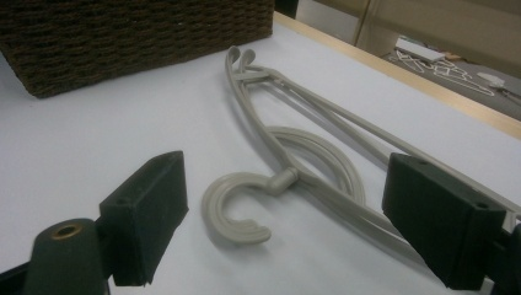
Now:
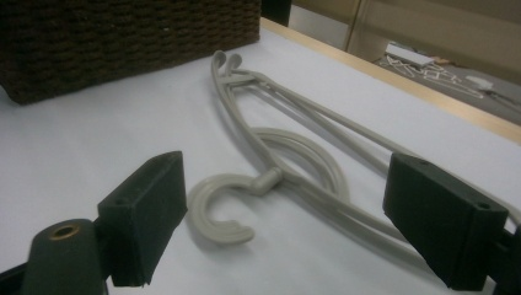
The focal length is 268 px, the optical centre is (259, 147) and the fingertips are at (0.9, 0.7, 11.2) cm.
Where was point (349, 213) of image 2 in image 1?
[363, 215]
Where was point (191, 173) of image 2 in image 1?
[206, 171]
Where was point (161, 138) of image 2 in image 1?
[175, 134]
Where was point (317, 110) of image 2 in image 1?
[331, 108]
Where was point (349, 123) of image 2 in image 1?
[363, 123]
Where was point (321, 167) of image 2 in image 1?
[337, 168]
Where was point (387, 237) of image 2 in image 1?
[399, 239]
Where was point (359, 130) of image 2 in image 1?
[372, 130]
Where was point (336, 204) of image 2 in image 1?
[350, 205]
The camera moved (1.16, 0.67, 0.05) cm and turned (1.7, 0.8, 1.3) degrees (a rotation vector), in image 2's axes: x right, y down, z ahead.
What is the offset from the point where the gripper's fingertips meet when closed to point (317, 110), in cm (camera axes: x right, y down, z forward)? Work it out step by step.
Match in image 1: (331, 108)
Lens distortion: small
Without the rotation = (331, 108) rotated by (-1.7, -0.8, -1.3) degrees = (326, 115)
Disparity in x = 326 − 317 = 9 px, too small to triangulate
Estimated depth ≈ 32.9 cm
Right of the camera = (x − centre x) × depth / focal length = (317 − 259) × 32.9 / 268 = 7.1 cm
Down from the camera = (y − centre y) × depth / focal length = (110 − 147) × 32.9 / 268 = -4.5 cm
Offset = (right, down, depth) − fingertips = (7.1, -4.5, 32.9) − (0.9, 0.7, 11.2) = (6.2, -5.2, 21.7) cm
Between the fingers? no
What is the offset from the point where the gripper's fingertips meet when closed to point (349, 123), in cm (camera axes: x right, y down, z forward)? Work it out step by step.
Match in image 1: (363, 123)
Lens distortion: small
Without the rotation = (363, 123) rotated by (-1.7, -0.8, -1.3) degrees = (358, 129)
Disparity in x = 358 − 349 = 9 px, too small to triangulate
Estimated depth ≈ 31.0 cm
Right of the camera = (x − centre x) × depth / focal length = (349 − 259) × 31.0 / 268 = 10.4 cm
Down from the camera = (y − centre y) × depth / focal length = (123 − 147) × 31.0 / 268 = -2.8 cm
Offset = (right, down, depth) − fingertips = (10.4, -2.8, 31.0) − (0.9, 0.7, 11.2) = (9.5, -3.5, 19.8) cm
Between the fingers? no
